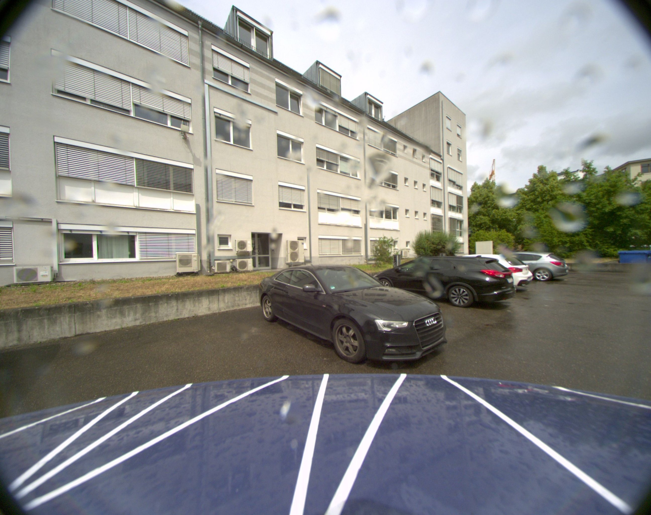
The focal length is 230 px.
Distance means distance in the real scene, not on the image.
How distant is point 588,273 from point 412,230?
1193 centimetres

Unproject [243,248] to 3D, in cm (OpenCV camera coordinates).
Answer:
(-425, -57, 1169)

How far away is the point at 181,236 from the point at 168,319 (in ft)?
20.4

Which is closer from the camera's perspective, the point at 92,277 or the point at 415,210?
the point at 92,277

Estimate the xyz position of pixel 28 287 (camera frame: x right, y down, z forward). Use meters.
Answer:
(-9.63, 0.88, 7.38)

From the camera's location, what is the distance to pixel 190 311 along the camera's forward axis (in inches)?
231

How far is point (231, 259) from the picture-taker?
1169 centimetres

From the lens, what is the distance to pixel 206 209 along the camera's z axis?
36.0 feet

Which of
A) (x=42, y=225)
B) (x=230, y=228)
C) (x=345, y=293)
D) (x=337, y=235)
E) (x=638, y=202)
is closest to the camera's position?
(x=345, y=293)

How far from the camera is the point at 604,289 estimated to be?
948cm

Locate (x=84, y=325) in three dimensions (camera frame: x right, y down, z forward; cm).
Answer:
(-499, 135, 469)

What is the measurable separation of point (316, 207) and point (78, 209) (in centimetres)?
1092

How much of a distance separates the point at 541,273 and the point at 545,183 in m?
34.0

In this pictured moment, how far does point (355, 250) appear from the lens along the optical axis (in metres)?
17.5

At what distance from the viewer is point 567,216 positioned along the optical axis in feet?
71.3

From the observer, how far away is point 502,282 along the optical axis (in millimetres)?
6003

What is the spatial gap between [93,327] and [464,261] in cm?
1175

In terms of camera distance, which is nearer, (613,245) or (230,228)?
(230,228)

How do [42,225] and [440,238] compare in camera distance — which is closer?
[42,225]

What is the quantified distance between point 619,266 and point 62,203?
2636 cm

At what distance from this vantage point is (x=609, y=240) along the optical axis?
19679mm

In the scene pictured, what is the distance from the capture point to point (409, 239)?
22.1 m

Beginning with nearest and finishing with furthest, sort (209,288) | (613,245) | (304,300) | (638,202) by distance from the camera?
(304,300)
(209,288)
(638,202)
(613,245)
